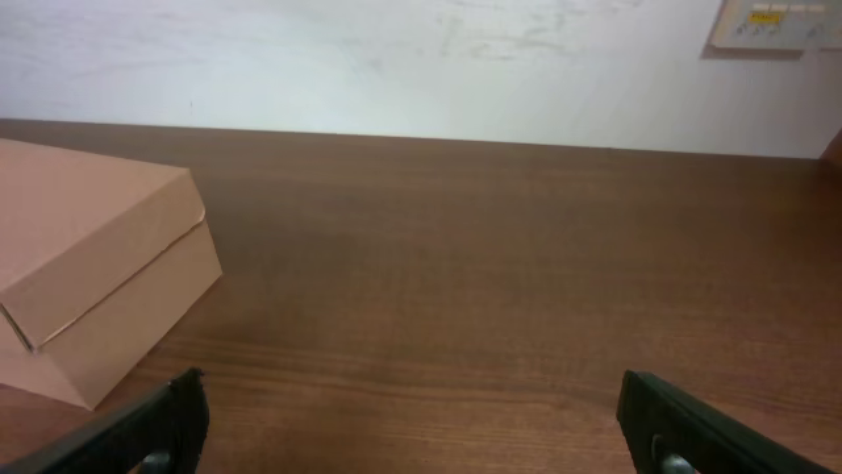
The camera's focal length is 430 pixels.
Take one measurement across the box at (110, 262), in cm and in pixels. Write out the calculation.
Physical size ≈ 16.0 cm
Opposite edges: (110, 158), (110, 389)
Size in the image = 389 - 158 = 231 px
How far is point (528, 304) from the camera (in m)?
0.346
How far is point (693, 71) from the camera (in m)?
0.546
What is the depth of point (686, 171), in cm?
55.7
